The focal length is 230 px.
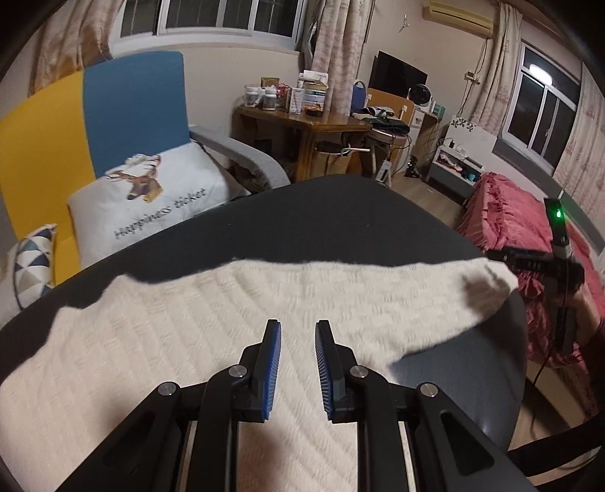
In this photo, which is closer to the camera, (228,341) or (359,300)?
(228,341)

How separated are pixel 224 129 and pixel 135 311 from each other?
114.7 cm

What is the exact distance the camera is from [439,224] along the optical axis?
0.421 meters

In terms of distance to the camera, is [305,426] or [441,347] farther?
[441,347]

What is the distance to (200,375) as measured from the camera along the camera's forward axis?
0.166 metres

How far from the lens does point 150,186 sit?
0.504 m

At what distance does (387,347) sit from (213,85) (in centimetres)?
122.1

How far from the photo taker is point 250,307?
220mm

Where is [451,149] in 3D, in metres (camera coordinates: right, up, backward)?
(1.565, 1.159, -1.772)

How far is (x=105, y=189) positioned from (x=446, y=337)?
79.3 cm

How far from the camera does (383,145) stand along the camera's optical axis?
1.393 metres

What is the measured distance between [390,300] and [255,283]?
15.0 centimetres

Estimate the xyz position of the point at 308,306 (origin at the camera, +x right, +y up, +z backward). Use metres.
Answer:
(0.011, -0.043, -0.230)

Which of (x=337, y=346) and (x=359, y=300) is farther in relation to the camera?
(x=359, y=300)

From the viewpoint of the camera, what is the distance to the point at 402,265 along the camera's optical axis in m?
0.306

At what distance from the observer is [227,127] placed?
3.380 feet

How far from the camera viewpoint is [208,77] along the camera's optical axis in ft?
2.531
